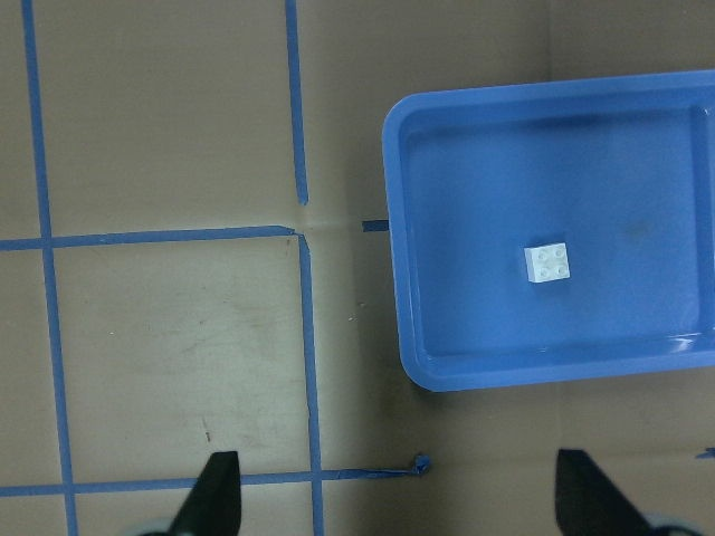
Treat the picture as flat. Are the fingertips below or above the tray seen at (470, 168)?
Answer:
Below.
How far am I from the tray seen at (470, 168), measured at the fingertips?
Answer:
Roughly 37.3 centimetres.
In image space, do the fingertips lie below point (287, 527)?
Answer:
No.
